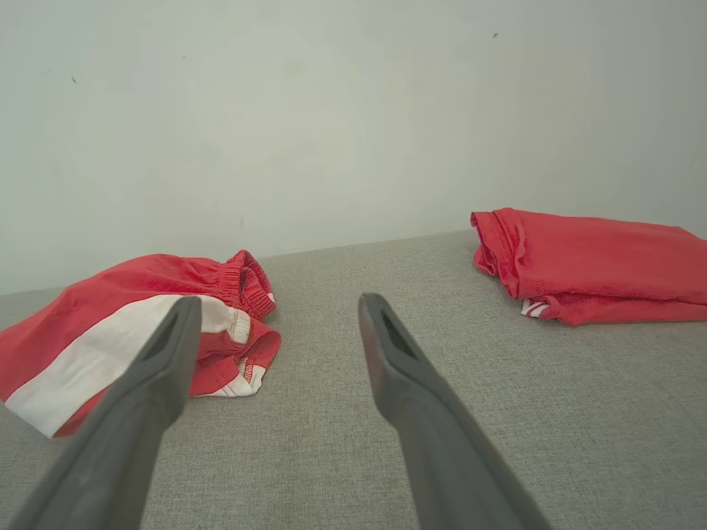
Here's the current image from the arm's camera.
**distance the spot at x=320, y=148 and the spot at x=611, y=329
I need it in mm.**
423mm

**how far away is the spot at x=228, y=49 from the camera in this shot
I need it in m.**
0.522m

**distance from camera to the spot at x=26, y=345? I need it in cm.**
21.6cm

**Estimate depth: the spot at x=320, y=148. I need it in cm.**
58.5cm

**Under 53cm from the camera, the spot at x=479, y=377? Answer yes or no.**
Yes

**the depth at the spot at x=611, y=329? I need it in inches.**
12.0in

